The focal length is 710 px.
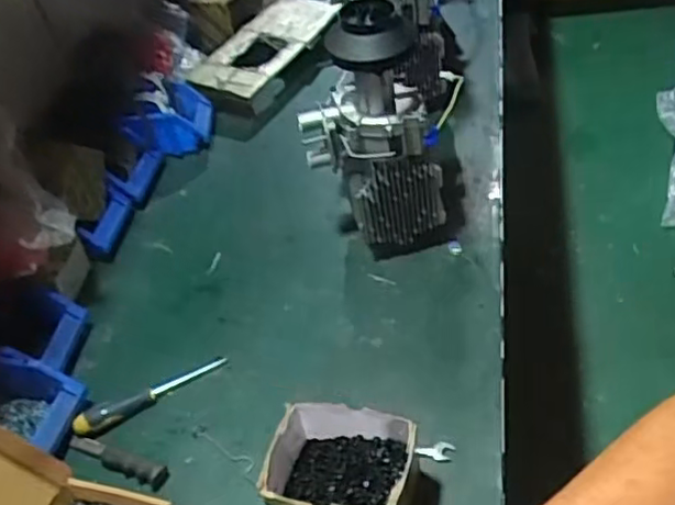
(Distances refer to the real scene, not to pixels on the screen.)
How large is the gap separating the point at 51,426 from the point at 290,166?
52.4 cm

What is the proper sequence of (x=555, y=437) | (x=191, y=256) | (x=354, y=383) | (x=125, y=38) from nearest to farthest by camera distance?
(x=354, y=383)
(x=191, y=256)
(x=125, y=38)
(x=555, y=437)

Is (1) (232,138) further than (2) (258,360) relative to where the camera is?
Yes

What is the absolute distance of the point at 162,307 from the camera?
104.1 cm

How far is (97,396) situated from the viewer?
3.154 ft

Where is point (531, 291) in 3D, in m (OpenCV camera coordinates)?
(0.512, 0.102, 1.826)

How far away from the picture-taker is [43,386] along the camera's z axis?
0.922 m

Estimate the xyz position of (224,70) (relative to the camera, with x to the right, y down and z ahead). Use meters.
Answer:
(-0.198, -0.326, 1.371)

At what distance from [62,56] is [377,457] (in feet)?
3.119

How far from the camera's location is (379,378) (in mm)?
883

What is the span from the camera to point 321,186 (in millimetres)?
1168

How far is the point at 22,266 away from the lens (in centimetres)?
99.7

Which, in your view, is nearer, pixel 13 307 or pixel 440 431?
pixel 440 431

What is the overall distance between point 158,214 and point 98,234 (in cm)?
10.9

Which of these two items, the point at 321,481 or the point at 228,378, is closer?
the point at 321,481

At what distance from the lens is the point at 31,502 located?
775 mm

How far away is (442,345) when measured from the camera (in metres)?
0.909

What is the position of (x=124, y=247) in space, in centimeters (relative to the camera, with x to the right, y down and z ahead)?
(-32.0, -0.4, 114.8)

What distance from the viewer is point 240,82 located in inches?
52.81

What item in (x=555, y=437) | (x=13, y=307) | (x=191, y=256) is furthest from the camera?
(x=555, y=437)

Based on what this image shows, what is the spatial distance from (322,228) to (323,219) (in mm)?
24

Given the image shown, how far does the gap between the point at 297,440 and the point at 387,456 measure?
0.108 m

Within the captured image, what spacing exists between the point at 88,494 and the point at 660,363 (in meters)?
1.371
